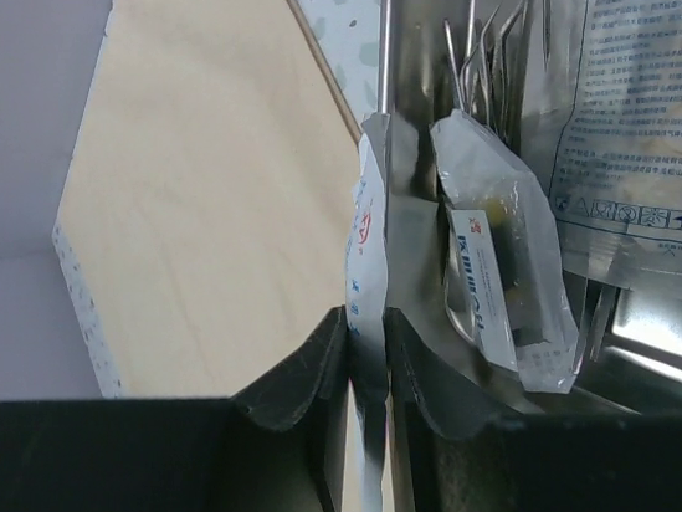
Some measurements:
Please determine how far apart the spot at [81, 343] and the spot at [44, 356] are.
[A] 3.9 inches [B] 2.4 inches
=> [B] 2.4 inches
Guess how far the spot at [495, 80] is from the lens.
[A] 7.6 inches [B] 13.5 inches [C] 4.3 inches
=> [A] 7.6 inches
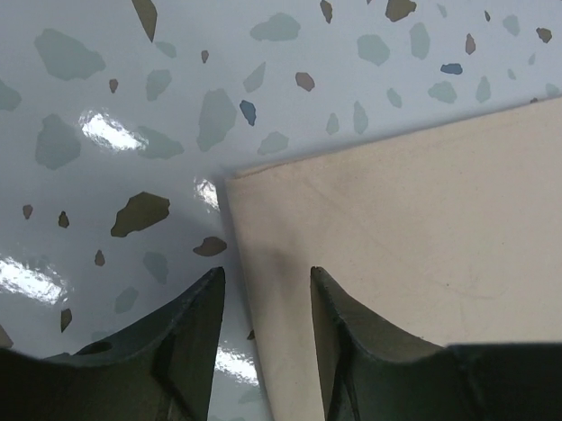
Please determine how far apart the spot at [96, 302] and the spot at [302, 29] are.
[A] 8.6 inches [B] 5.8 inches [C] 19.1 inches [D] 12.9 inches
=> [B] 5.8 inches
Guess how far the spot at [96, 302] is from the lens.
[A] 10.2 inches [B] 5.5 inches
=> [B] 5.5 inches
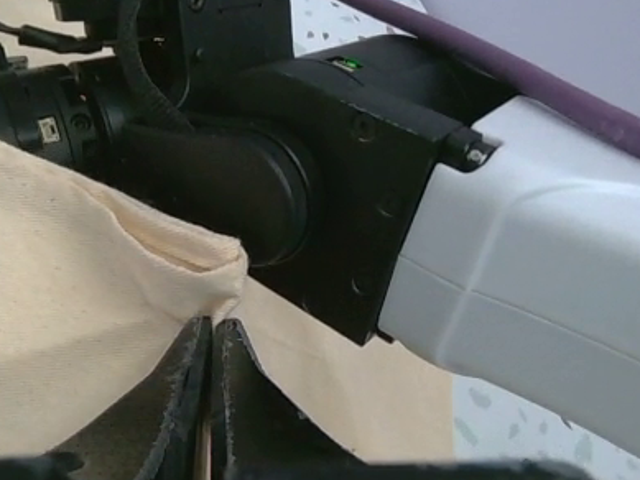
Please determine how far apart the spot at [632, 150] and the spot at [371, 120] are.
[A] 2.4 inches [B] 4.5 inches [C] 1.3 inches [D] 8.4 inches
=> [A] 2.4 inches
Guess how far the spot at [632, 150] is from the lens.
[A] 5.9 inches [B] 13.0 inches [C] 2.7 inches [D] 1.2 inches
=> [A] 5.9 inches
